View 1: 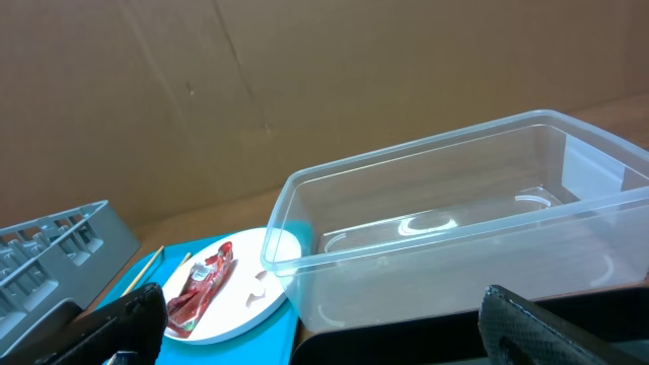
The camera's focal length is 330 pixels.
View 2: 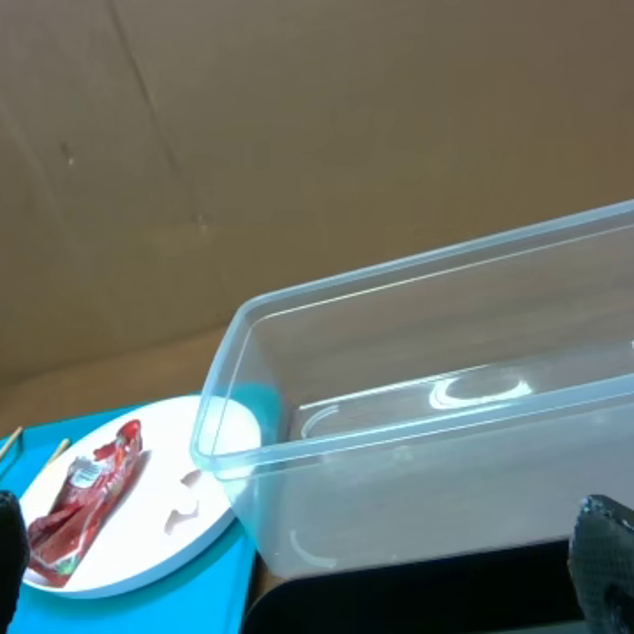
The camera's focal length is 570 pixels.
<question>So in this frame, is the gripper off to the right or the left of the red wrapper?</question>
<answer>right</answer>
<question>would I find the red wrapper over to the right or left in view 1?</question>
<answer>left</answer>
